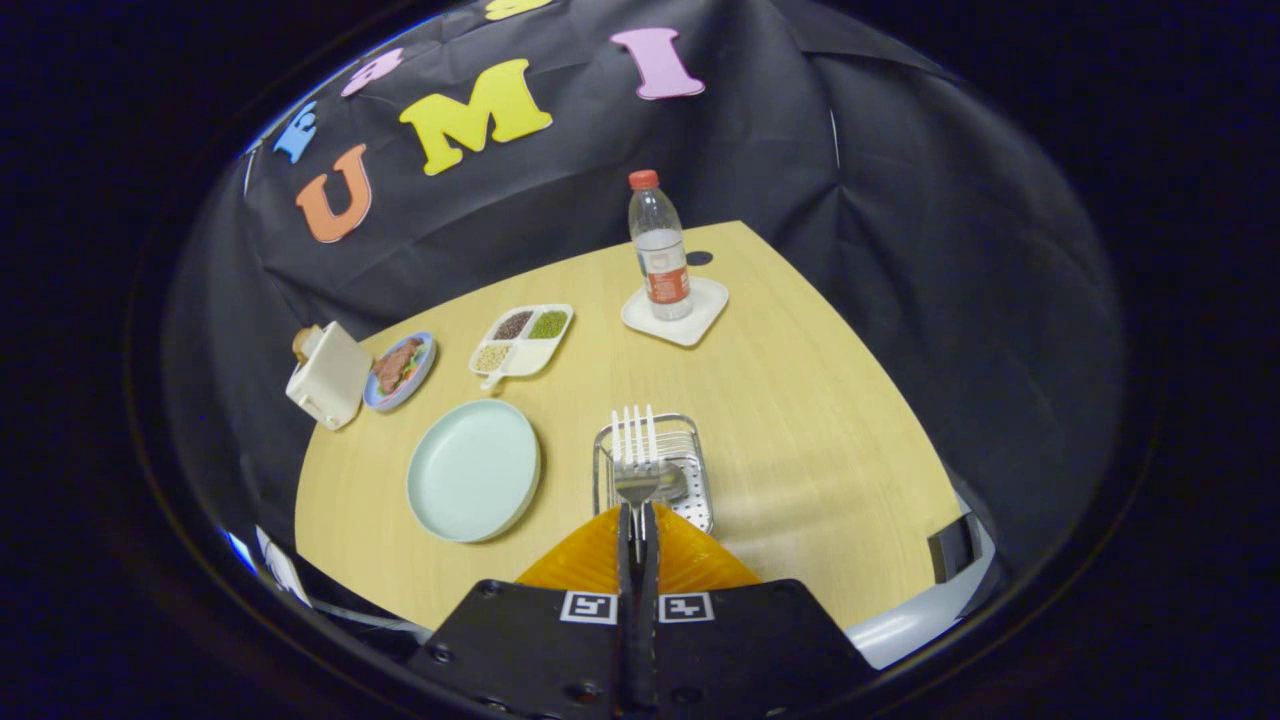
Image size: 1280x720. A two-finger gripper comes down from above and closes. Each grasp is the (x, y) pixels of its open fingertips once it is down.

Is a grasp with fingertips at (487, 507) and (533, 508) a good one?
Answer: No

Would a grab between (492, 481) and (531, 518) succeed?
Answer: Yes

